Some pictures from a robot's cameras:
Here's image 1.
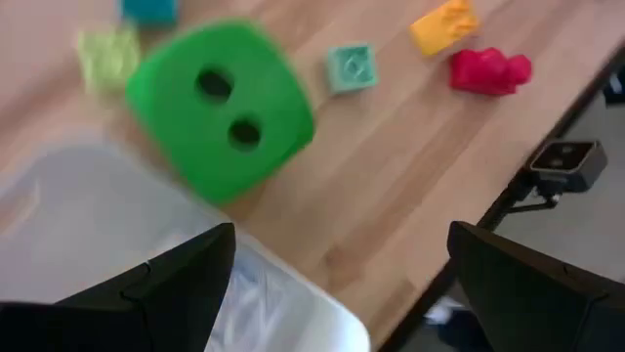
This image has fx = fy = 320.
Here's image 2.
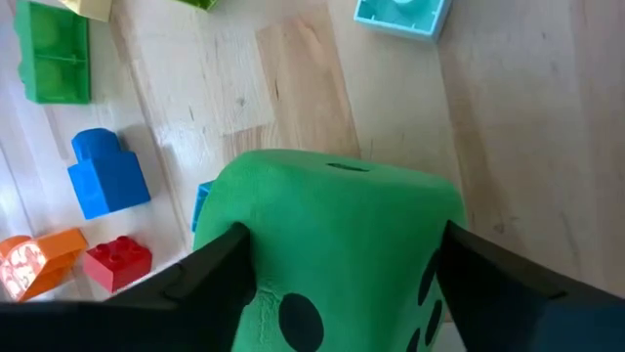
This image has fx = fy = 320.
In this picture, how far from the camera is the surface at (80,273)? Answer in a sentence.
The depth is 271 mm.
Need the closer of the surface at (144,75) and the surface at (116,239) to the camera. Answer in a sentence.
It looks like the surface at (144,75) is nearer.
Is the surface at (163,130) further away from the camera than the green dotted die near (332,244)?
yes
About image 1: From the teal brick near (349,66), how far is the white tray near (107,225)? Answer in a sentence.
It's about 202 mm.
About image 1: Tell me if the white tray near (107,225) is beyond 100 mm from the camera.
yes
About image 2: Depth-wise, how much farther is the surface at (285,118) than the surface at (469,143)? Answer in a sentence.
It's 30 mm farther away.
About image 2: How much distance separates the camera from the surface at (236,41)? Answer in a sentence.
The surface at (236,41) sits about 159 mm away.
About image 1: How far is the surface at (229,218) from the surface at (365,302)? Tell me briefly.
Just about 138 mm.
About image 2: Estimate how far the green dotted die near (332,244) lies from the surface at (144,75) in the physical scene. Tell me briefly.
~174 mm
